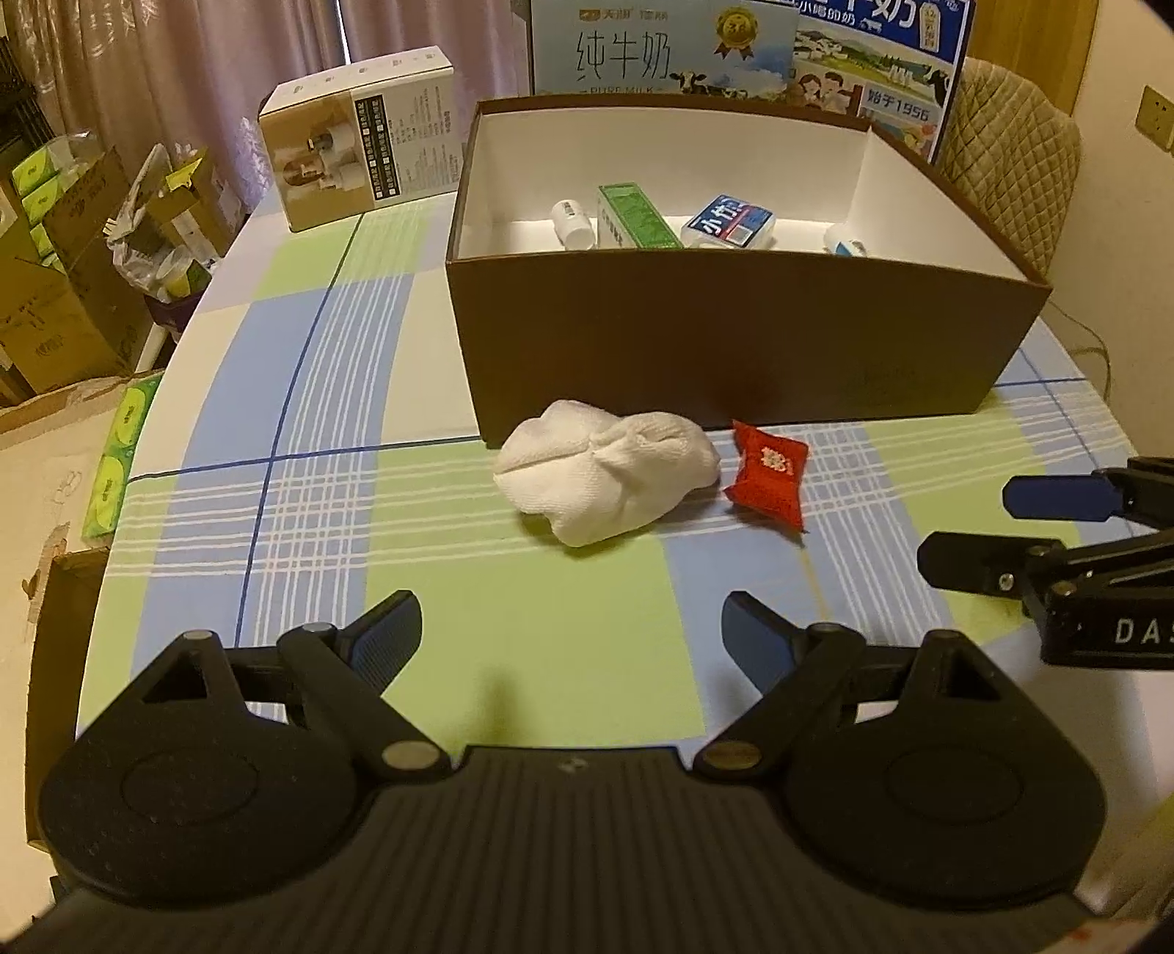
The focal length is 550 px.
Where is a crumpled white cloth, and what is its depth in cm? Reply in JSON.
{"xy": [604, 473], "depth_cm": 23.0}
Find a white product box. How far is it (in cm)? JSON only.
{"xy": [360, 136], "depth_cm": 40.1}
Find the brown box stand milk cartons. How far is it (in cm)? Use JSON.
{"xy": [664, 48], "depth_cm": 39.9}
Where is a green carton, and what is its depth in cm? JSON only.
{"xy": [636, 217], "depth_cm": 33.9}
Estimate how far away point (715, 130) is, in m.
0.374
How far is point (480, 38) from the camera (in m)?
1.053
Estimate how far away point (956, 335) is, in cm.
24.8
